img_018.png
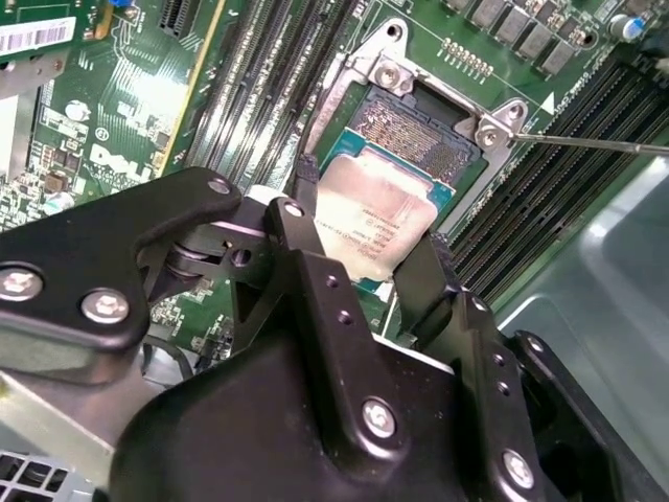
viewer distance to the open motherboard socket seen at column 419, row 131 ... 16 cm
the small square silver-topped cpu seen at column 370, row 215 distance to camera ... 14 cm
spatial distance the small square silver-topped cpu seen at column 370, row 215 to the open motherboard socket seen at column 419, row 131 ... 4 cm
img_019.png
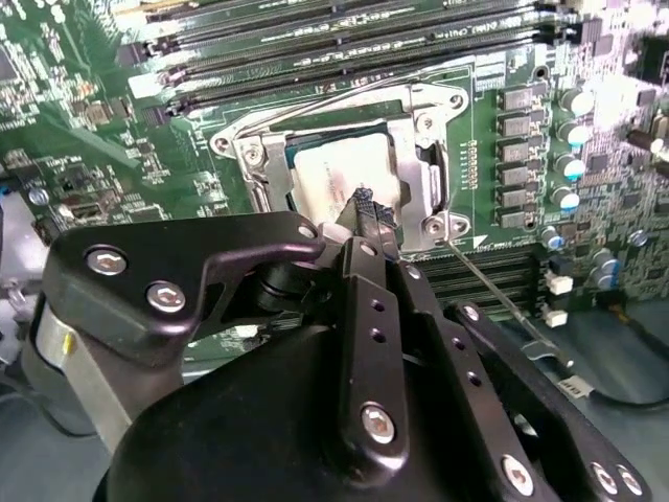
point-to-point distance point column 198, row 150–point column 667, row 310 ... 24 cm
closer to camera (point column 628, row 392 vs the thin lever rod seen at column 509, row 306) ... point column 628, row 392
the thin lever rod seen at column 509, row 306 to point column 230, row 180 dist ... 15 cm
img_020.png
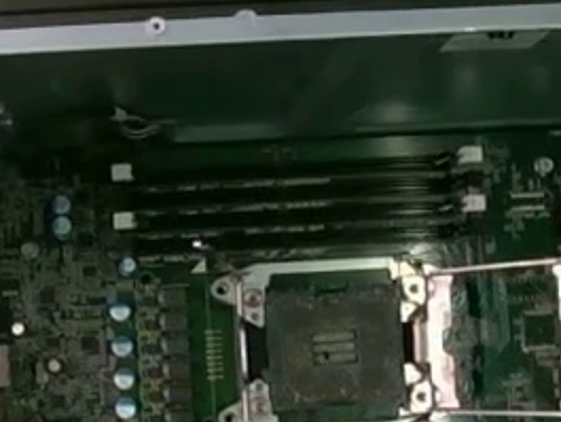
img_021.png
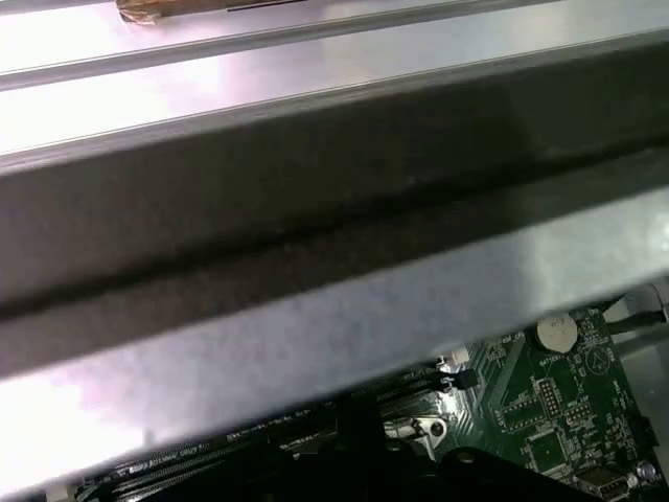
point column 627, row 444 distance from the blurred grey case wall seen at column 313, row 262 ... 22 cm
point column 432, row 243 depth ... 3 cm
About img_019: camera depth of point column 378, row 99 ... 16 cm
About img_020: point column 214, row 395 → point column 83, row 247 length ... 9 cm
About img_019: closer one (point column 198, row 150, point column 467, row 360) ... point column 467, row 360
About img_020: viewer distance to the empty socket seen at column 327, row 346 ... 37 cm
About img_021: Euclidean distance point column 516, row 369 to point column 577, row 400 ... 3 cm
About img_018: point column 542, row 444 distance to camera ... 10 cm
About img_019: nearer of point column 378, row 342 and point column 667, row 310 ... point column 378, row 342
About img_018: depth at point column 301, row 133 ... 16 cm
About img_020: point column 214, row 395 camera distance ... 36 cm
